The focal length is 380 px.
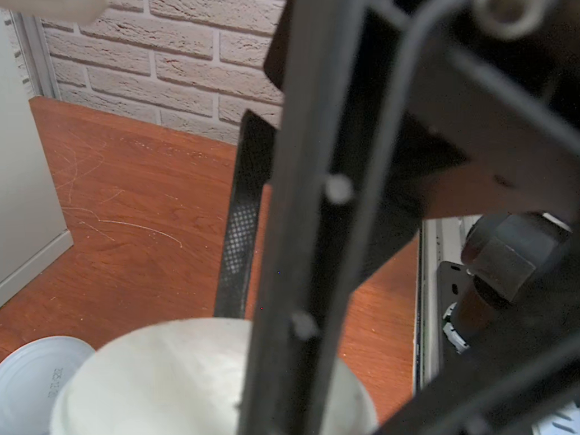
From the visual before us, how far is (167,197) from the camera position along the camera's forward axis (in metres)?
0.510

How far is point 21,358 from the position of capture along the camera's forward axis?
0.240 metres

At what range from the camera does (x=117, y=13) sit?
2.090ft

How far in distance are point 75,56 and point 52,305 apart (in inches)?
20.72

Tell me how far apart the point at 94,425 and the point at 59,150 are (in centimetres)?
61.6

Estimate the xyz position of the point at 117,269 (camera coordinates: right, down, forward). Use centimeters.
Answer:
(-19.3, 5.4, 39.8)

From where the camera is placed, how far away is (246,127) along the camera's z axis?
122mm

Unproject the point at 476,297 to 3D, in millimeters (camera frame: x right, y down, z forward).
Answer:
(160, 67, 344)

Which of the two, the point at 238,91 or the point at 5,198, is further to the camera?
the point at 238,91

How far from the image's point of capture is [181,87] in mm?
679

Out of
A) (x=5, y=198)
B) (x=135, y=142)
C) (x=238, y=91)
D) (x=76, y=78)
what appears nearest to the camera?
(x=5, y=198)

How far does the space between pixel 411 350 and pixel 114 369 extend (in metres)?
0.356

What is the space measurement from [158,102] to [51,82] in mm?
230

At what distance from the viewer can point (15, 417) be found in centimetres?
20.9

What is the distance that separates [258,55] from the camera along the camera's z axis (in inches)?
24.43

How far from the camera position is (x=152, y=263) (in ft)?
1.354

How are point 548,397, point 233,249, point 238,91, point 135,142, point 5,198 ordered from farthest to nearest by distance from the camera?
point 238,91 → point 135,142 → point 5,198 → point 233,249 → point 548,397

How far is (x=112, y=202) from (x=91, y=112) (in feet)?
0.895

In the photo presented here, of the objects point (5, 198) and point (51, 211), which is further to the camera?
point (51, 211)

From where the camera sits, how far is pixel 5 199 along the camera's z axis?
0.320 metres

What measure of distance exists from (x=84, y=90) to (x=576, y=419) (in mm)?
858

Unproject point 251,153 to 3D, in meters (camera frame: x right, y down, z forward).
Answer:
(-0.013, -0.018, 0.123)
